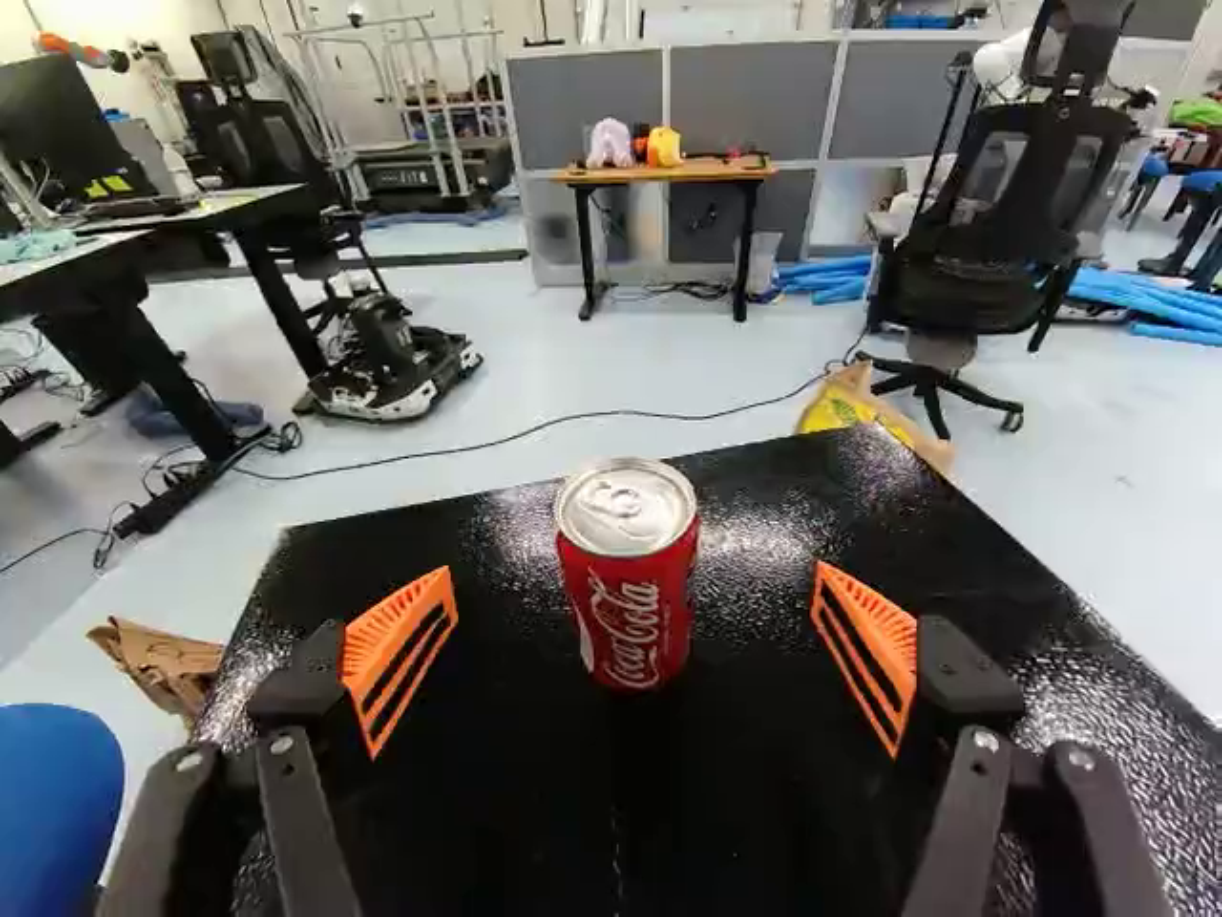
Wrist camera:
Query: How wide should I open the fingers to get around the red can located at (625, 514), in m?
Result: 0.048 m
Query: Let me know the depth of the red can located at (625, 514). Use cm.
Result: 16.8 cm
